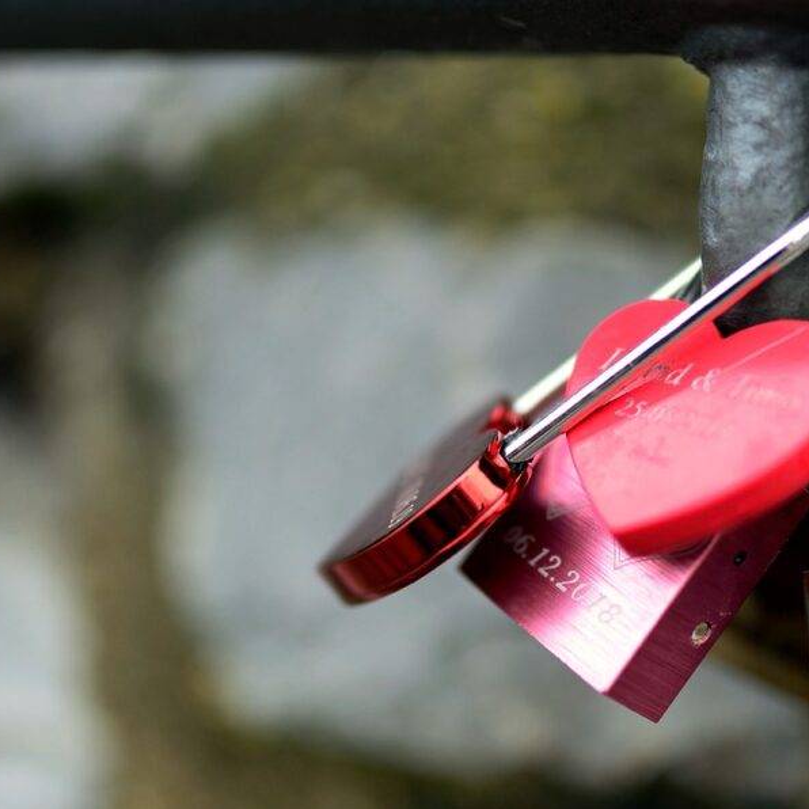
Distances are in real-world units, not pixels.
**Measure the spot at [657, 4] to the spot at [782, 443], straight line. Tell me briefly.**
It's about 0.070 metres.

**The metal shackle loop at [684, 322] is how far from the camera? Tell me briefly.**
Maybe 0.271 metres.

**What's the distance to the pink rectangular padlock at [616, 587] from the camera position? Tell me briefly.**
About 0.282 metres.

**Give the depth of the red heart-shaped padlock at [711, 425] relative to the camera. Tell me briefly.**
0.260 metres or so.

